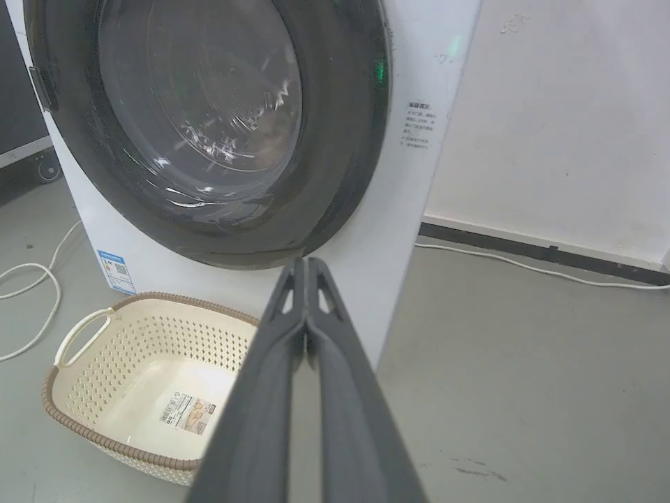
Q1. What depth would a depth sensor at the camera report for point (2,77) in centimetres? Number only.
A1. 86.7

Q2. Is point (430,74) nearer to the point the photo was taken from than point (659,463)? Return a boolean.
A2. True

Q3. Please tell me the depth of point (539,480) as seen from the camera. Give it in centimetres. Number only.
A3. 54.5

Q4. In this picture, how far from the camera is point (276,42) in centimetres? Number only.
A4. 37.6

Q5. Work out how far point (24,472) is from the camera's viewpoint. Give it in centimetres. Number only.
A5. 44.8

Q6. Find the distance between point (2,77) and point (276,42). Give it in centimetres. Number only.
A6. 107.7

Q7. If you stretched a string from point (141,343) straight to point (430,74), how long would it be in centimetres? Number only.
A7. 61.3

